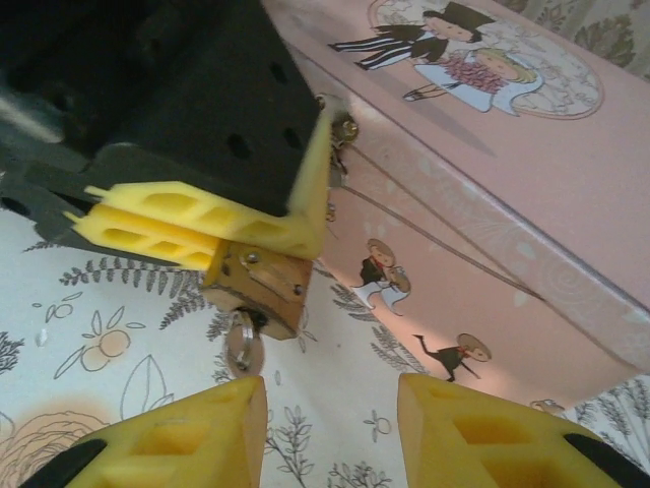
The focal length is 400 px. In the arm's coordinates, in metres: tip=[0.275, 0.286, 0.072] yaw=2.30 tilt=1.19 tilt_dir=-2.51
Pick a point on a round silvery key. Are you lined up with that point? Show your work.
Round silvery key: pixel (242, 345)
Where the gripper would land if lowered straight down: (295, 459)
Gap right in the image ≈ -0.023 m
Gap up in the image ≈ 0.014 m
Image right, in the arm's axes = (cos(yaw), sin(yaw)) = (cos(2.30), sin(2.30)) = (-0.666, 0.746)
Image up, in the arm's axes = (-sin(yaw), cos(yaw)) = (-0.746, -0.666)
Move = gap right × image right + gap up × image up = -0.023 × (-0.666, 0.746) + 0.014 × (-0.746, -0.666) = (0.005, -0.026) m
Target = tip + move = (0.275, 0.286) + (0.005, -0.026) = (0.280, 0.260) m
Length of the move = √(0.005² + (-0.026)²) = 0.026 m
Lined up (within 0.02 m)? 0.026 ≥ 0.02, so no
